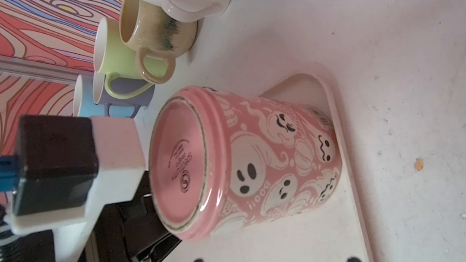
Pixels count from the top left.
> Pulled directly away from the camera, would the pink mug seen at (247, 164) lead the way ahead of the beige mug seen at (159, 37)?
No
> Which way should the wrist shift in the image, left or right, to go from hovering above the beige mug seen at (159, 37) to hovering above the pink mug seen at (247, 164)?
Right
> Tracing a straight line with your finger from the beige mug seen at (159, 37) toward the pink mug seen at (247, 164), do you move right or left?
Right
